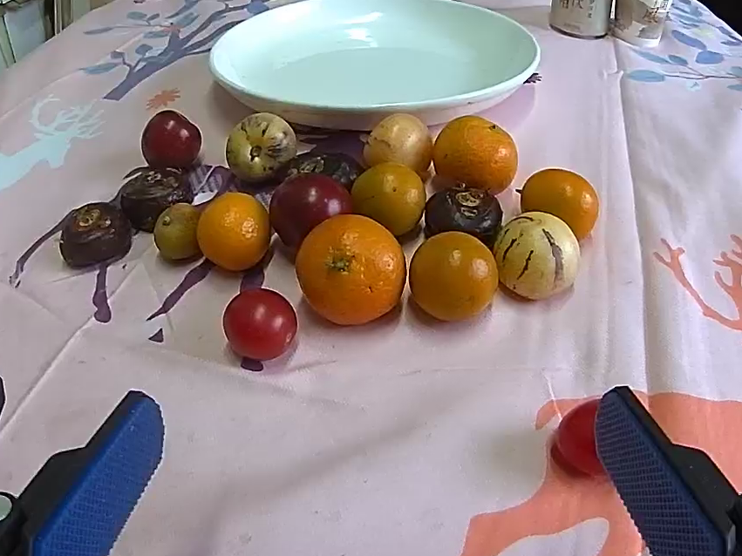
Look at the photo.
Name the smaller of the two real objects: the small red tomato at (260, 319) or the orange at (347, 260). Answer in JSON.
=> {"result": "small red tomato"}
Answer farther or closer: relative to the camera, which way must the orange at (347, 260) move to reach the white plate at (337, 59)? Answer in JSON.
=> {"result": "farther"}
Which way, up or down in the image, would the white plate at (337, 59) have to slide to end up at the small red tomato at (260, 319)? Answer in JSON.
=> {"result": "down"}
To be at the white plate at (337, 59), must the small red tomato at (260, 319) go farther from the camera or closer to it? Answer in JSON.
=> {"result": "farther"}
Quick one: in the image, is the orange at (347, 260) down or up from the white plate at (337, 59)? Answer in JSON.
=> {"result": "down"}
